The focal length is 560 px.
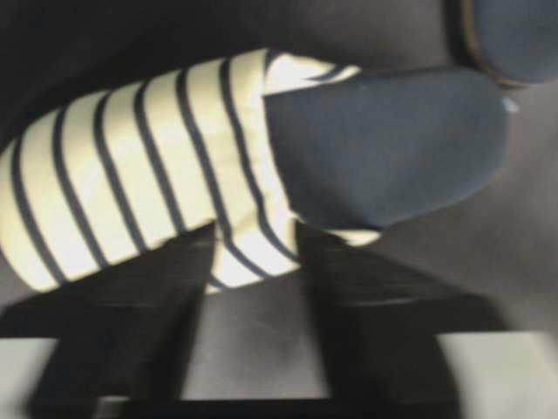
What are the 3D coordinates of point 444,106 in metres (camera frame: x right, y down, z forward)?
(0.087, -0.049, 0.274)

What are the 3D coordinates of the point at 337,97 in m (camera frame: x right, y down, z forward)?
(0.033, -0.051, 0.263)

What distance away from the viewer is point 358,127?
268mm

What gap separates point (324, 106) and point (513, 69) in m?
0.117

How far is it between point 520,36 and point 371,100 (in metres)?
0.098

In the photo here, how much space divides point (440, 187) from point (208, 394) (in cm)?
17.0

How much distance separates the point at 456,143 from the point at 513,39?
0.071 metres

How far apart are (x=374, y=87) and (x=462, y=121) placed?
1.96 inches

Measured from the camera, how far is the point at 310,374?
323 millimetres

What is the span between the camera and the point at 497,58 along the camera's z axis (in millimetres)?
299

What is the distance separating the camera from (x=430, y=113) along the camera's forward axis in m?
0.273

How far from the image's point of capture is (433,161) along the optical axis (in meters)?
0.278

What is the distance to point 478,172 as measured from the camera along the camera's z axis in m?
0.282

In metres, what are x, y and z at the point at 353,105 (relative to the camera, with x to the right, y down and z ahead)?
(0.040, -0.048, 0.265)

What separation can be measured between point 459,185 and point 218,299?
0.142 meters

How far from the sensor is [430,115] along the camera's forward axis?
273 mm

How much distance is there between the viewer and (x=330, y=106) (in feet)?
0.863

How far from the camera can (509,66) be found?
0.301 m
